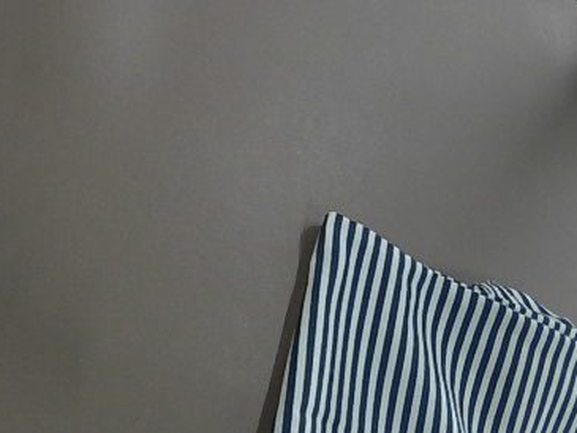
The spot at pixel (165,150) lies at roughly 29.3 centimeters from the camera.
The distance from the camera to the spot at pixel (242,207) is 30.3 centimeters.
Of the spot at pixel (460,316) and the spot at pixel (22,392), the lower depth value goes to the spot at pixel (22,392).
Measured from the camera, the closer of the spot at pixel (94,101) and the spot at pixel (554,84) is the spot at pixel (94,101).
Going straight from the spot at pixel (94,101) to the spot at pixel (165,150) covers 3.4 centimeters.
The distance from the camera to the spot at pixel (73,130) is 27.5 centimeters.
